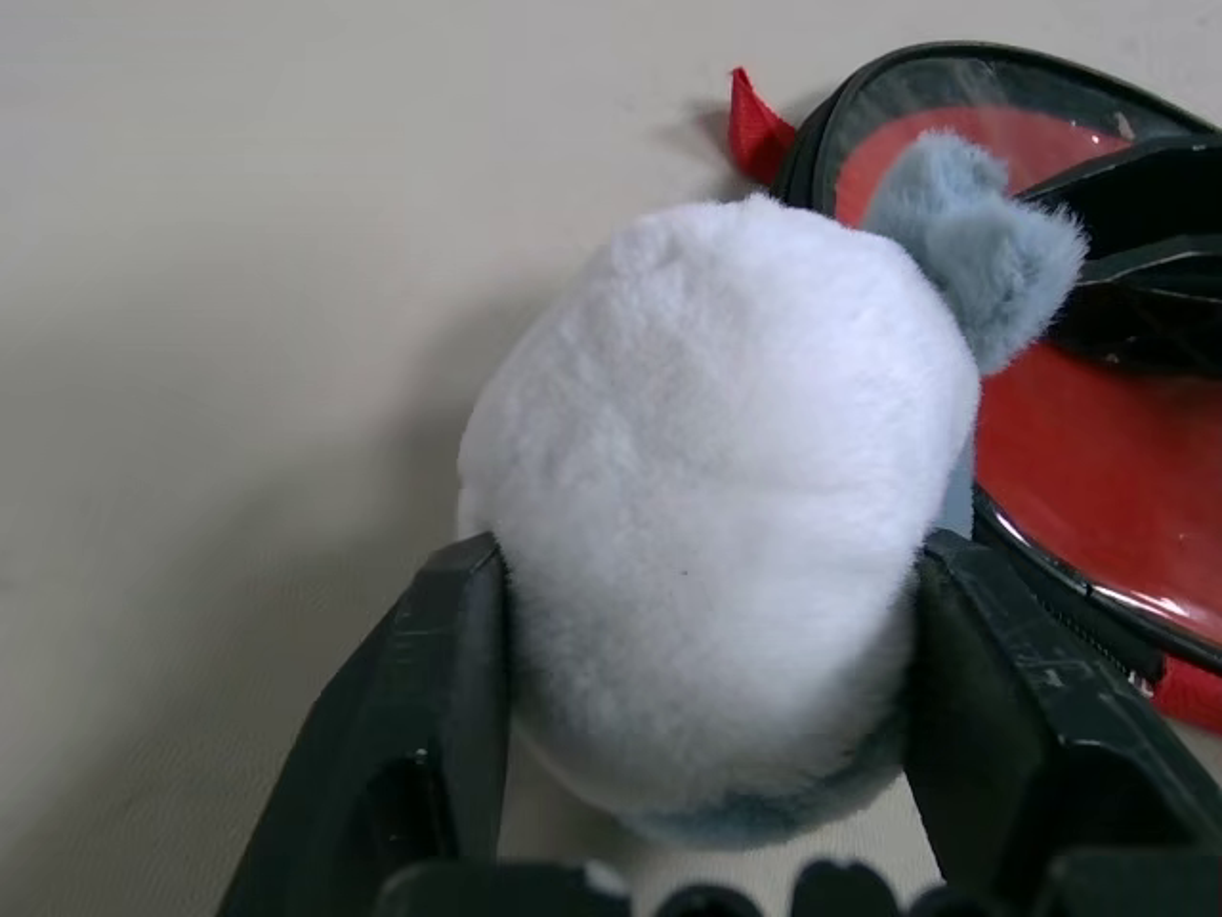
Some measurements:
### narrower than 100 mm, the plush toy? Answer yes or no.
Yes

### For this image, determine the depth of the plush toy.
76 mm

